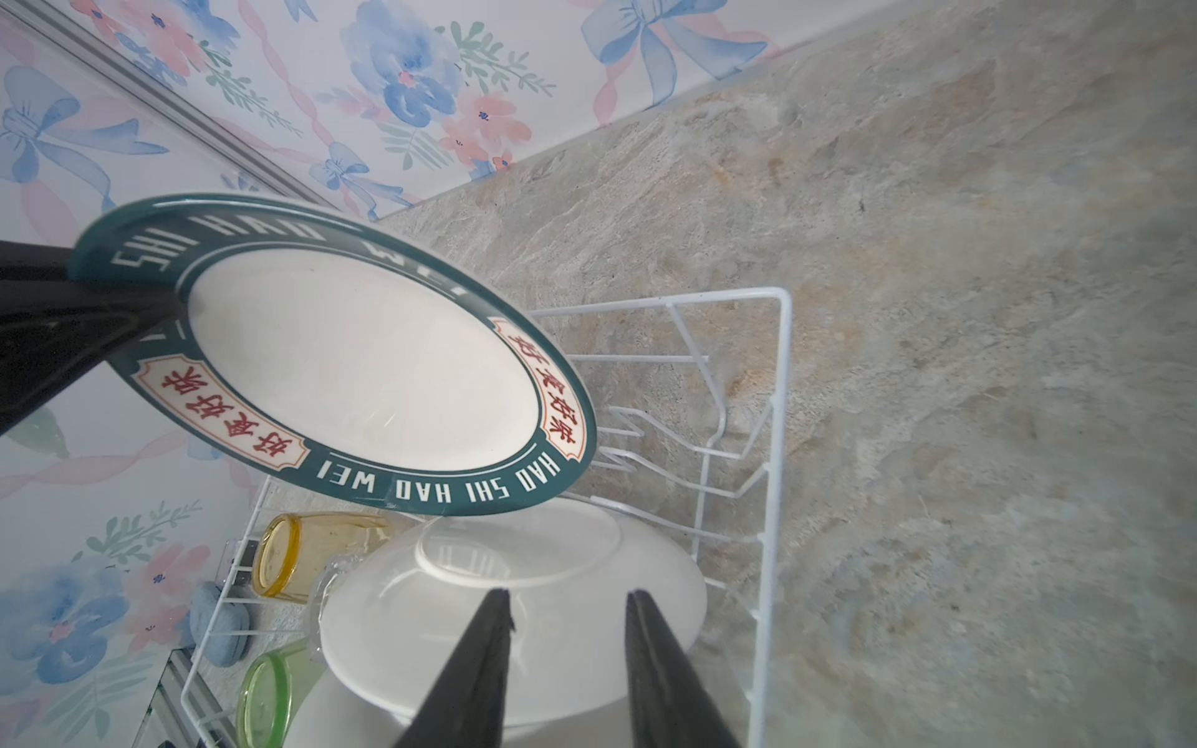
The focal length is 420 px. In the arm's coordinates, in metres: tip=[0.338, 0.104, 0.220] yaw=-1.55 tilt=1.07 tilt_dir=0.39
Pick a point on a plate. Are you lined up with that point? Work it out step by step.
Plate: at (571, 554)
Where the gripper would land if it went straight down: (753, 612)
Error right in the image ≈ -0.061 m
Error up in the image ≈ 0.024 m
Image right, in the arm's axes = (cos(yaw), sin(yaw)) = (cos(-1.55), sin(-1.55)) = (0.021, -1.000)
Image up, in the arm's axes = (-sin(yaw), cos(yaw)) = (1.000, 0.021)
Move = error right × image right + error up × image up = -0.061 × (0.021, -1.000) + 0.024 × (1.000, 0.021) = (0.023, 0.062) m
Goal = tip + move = (0.338, 0.104) + (0.023, 0.062) = (0.361, 0.166) m
Length of the move = √(0.023² + 0.062²) = 0.066 m
Lined up (within 0.02 m)? 0.066 ≥ 0.02, so no
